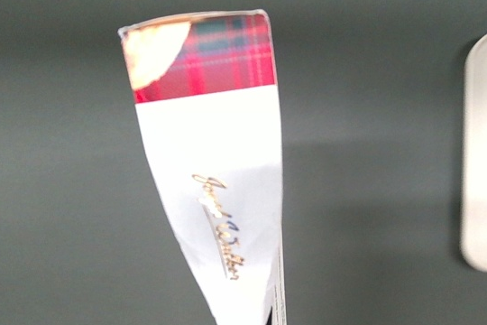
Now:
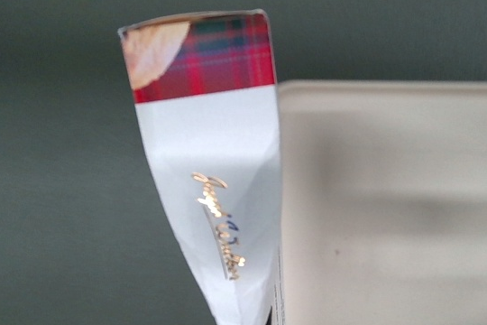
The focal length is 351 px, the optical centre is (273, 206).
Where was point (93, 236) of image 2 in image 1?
[339, 156]
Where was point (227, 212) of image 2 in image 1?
moved
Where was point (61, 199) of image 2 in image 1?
[316, 129]
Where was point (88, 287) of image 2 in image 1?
[334, 194]
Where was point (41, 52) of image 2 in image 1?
[304, 22]
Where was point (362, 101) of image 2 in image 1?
out of view
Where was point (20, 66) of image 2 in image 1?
[287, 33]
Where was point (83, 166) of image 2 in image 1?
[333, 104]
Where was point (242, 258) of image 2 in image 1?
moved
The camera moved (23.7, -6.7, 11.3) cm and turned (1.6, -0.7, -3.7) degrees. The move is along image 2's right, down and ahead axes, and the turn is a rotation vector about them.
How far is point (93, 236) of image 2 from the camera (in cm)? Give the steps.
Same point in image 1: (339, 156)
Lens distortion: small
Without the rotation = (339, 156) rotated by (-1.6, 0.7, 3.7) degrees = (346, 170)
Shift in x = 346 − 93 = 253 px
Pixels from centre = 346 − 273 = 73 px
Depth = (focal length × move right − pixels from centre × move ahead) / shift = (351 × 23.7 − 73 × 11.3) / 253 = (8318.7 − 824.9) / 253 = 7493.8 / 253 = 29.6 cm
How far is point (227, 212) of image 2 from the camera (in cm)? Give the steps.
Same point in image 1: it moved, so can't triangulate
Depth ≈ 10.3 cm
